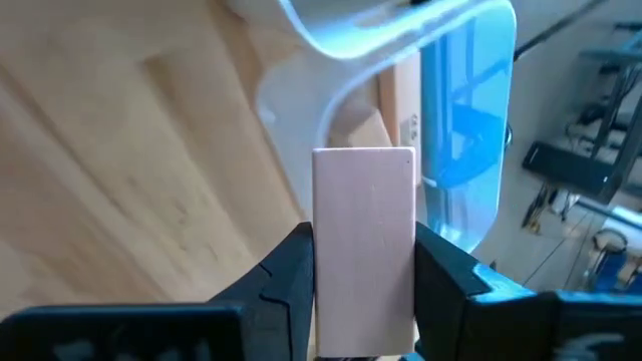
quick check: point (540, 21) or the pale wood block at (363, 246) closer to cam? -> pale wood block at (363, 246)
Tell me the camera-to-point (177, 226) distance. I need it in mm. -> 201
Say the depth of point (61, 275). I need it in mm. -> 172
